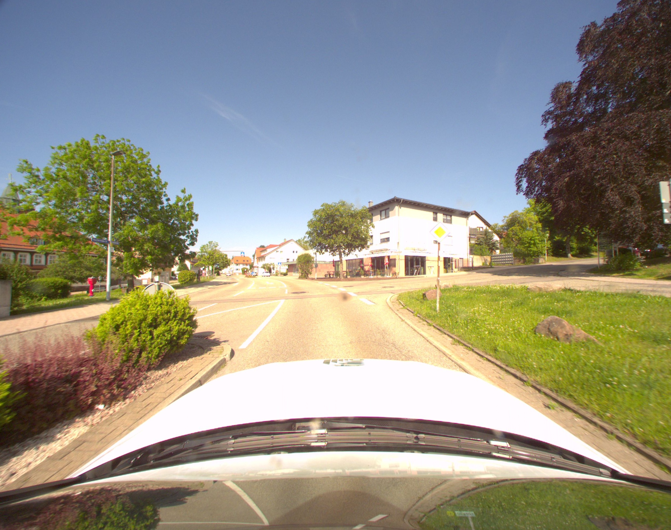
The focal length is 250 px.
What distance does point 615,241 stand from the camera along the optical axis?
1653cm

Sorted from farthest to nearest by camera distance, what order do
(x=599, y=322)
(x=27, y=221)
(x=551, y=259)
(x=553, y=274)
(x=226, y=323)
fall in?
1. (x=551, y=259)
2. (x=553, y=274)
3. (x=27, y=221)
4. (x=226, y=323)
5. (x=599, y=322)

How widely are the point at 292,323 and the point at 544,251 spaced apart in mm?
36034

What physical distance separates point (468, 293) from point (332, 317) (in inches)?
232

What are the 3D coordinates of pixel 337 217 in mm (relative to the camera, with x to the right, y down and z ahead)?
(-283, -4987, 27526)

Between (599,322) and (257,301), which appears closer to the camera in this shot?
(599,322)

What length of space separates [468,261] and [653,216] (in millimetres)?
23320

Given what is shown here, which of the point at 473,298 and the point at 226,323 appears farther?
the point at 473,298

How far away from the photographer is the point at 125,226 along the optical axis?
19677 millimetres

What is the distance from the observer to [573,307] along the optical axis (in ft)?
19.8

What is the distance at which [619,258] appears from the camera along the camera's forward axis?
15.0 m

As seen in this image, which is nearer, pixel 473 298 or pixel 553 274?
pixel 473 298

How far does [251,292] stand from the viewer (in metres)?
16.8

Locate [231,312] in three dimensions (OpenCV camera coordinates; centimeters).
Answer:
(-392, 174, 906)

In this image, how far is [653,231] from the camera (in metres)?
12.1

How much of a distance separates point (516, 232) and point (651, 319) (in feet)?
124

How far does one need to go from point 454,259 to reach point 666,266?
20.4m

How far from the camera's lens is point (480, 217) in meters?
59.4

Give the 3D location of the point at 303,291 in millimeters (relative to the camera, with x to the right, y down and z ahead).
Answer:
(-2476, 1818, 16713)

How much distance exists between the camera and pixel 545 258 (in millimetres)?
36061

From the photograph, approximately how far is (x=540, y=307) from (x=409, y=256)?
24.3m

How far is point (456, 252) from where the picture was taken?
34107 millimetres

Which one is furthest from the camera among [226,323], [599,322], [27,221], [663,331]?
[27,221]
